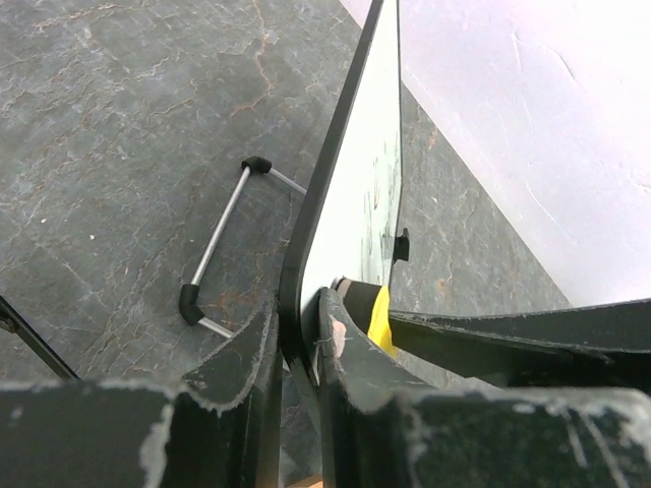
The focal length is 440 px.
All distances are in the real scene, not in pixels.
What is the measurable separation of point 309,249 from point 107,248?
0.571 ft

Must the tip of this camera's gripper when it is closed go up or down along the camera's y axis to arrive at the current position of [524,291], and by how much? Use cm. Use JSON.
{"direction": "down", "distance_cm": 4.4}

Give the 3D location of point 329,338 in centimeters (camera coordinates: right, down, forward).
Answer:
(0.1, 2.2, 10.5)

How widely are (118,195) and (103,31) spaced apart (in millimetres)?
144

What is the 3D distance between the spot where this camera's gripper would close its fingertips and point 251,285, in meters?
0.16

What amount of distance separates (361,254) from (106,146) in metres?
0.19

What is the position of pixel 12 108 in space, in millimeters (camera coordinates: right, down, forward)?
(-185, -80, 249)

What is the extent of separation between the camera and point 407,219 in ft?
1.58

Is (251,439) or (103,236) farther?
(103,236)

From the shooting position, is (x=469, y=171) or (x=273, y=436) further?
(x=469, y=171)

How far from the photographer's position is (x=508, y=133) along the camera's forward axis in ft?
2.11

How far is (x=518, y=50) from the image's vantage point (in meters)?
0.59

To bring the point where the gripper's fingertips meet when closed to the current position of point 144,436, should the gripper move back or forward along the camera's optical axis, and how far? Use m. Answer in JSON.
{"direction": "back", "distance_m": 0.114}

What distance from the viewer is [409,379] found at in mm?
81

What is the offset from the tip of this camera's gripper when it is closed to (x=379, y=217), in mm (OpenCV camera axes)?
(41, -35, 117)

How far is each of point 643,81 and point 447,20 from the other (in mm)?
253

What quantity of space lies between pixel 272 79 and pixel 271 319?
14.43 inches

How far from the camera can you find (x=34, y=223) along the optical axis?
23.0 cm

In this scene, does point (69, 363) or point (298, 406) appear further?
point (298, 406)

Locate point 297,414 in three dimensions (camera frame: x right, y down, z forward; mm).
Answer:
(-19, 111, 285)

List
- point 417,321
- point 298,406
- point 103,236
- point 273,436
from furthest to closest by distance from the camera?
point 298,406
point 103,236
point 417,321
point 273,436

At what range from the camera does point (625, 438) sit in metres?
0.03

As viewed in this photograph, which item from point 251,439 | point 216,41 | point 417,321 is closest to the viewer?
point 251,439

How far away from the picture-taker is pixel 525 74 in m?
0.60

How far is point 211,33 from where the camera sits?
0.40 m

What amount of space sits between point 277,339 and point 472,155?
624 millimetres

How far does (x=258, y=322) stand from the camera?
0.12 m
